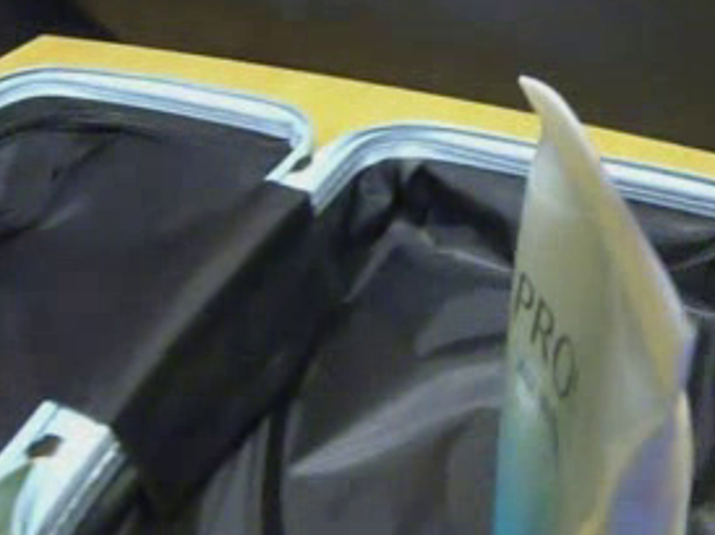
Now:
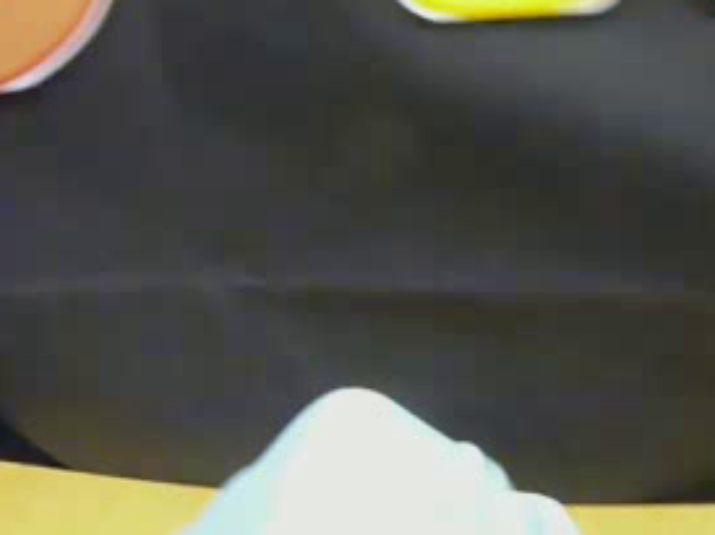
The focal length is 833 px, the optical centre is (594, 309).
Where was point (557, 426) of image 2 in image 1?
[629, 31]
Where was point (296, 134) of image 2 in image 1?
out of view
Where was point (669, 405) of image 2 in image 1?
out of view
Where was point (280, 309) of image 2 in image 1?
out of view
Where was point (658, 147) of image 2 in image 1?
out of view
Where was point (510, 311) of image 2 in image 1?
out of view
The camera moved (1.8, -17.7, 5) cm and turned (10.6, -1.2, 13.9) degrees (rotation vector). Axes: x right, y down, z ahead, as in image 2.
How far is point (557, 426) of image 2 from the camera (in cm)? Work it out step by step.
Same point in image 1: (629, 31)
Lens distortion: too large to triangulate
Estimated depth ~ 49.8 cm
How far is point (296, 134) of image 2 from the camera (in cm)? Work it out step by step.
Same point in image 1: out of view, so can't triangulate
Estimated depth ~ 40.8 cm
